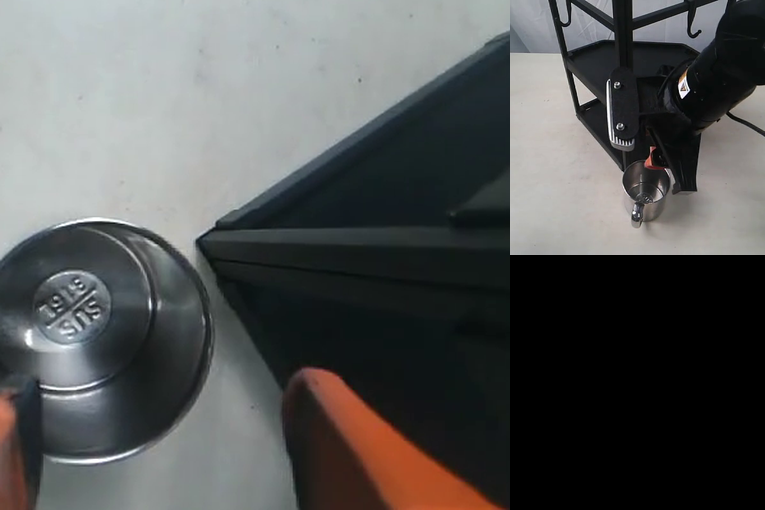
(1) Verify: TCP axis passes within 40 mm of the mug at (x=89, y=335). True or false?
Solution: false
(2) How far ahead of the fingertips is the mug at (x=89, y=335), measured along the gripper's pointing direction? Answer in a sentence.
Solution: To be level with the mug at (x=89, y=335), the gripper must still advance 149 mm.
